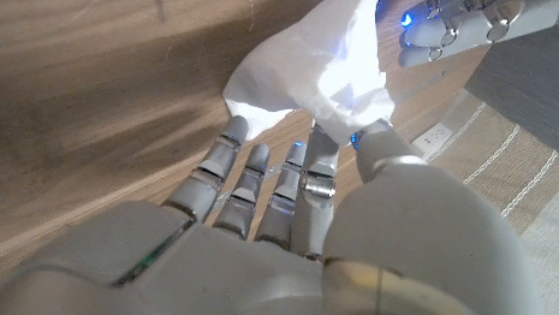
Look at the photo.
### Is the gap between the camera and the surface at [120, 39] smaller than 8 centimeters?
no

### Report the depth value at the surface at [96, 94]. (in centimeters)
I'd say 16.2 centimeters.

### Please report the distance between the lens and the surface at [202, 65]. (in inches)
That's 7.6 inches.

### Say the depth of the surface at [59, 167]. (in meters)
It's about 0.174 meters away.

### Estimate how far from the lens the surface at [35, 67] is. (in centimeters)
It's roughly 13.9 centimeters from the lens.

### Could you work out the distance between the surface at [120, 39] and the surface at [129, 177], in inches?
They're about 3.8 inches apart.

